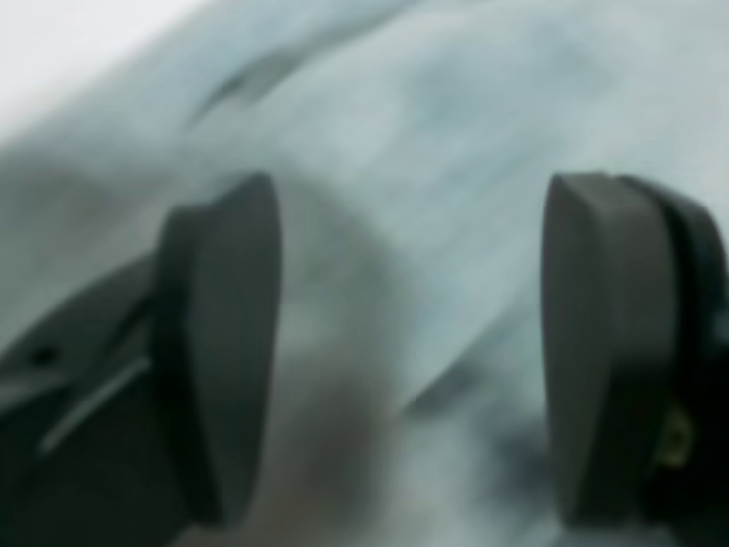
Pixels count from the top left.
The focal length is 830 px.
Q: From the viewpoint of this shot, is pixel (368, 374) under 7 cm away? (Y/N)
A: N
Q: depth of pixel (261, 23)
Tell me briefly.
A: Measured from the camera, pixel (261, 23) is 17.8 cm away.
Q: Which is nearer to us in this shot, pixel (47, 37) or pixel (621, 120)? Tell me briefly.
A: Of pixel (47, 37) and pixel (621, 120), nearest the camera position is pixel (47, 37).
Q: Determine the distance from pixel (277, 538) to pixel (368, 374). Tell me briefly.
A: The straight-line distance between pixel (277, 538) and pixel (368, 374) is 3.8 cm.
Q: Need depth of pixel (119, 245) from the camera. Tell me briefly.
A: The estimated depth of pixel (119, 245) from the camera is 16.5 cm.
